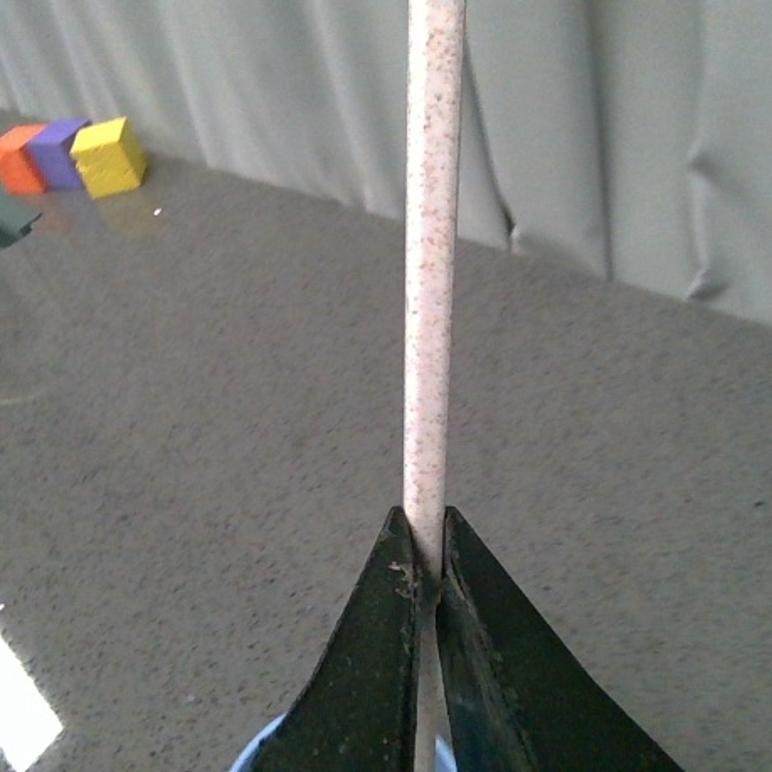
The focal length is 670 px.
- Exceeds 0.06 m in width: the yellow cube at (108, 157)?
= Yep
- Estimate the distance that separates the yellow cube at (108, 157) and the purple cube at (49, 148). Report lengths in m. Digits only.
= 0.086
